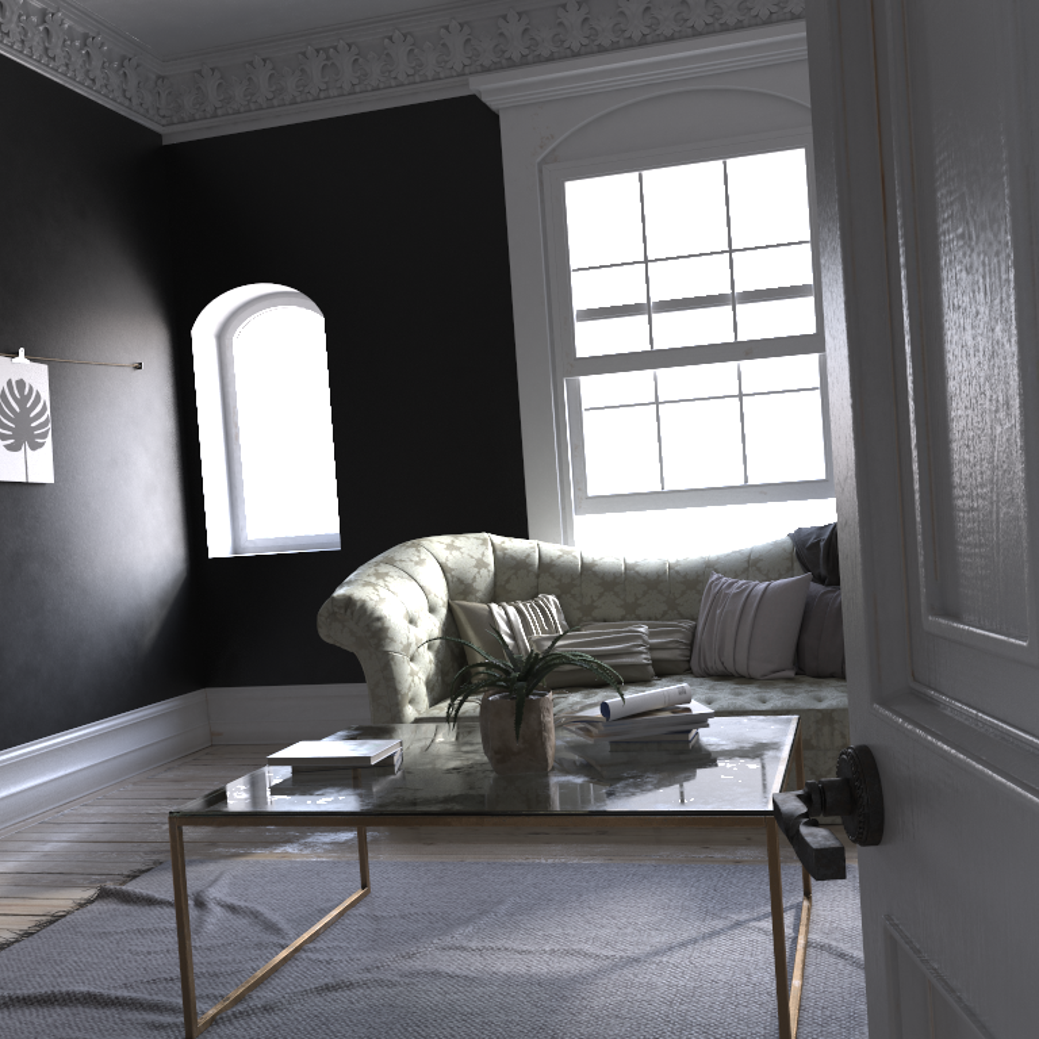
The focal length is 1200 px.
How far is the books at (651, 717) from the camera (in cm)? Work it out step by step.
Endpoints: (603, 724), (712, 709)
Actual size ≈ 31.1 cm
Size in the image = √((712 - 603)² + (724 - 709)²) = 110 px
Distance from the camera = focal length · actual size / size in the image = 1200 · 31.1 / 110 = 339.3 cm
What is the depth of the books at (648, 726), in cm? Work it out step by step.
Endpoints: (575, 729), (711, 716)
Actual size ≈ 38.8 cm
Size in the image = √((711 - 575)² + (729 - 716)²) = 137 px
Distance from the camera = focal length · actual size / size in the image = 1200 · 38.8 / 137 = 339.9 cm
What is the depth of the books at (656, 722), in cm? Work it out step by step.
Endpoints: (596, 729), (713, 715)
Actual size ≈ 33.3 cm
Size in the image = √((713 - 596)² + (729 - 715)²) = 118 px
Distance from the camera = focal length · actual size / size in the image = 1200 · 33.3 / 118 = 338.6 cm
